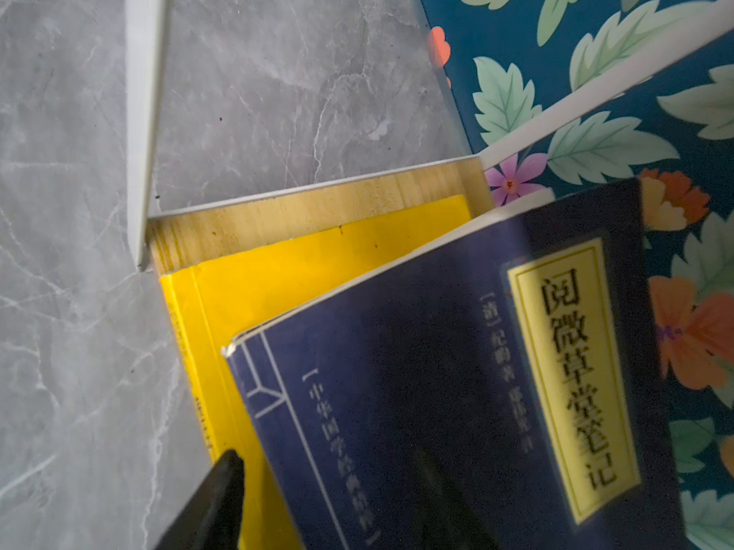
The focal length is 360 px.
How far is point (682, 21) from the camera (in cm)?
20.5
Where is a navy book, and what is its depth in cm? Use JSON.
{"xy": [481, 356], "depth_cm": 11.4}
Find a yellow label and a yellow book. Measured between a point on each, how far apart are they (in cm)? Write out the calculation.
Yellow label: at (560, 289), depth ≈ 11.8 cm
Yellow book: at (230, 293), depth ≈ 12.2 cm
Difference in the image plane ≈ 10.8 cm
Depth difference = 12.2 − 11.8 = 0.4 cm
Distance = √(difference in the image plane² + depth difference²) = √(10.8² + 0.4²) = 10.8 cm
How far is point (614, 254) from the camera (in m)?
0.12
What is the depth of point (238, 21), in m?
0.21
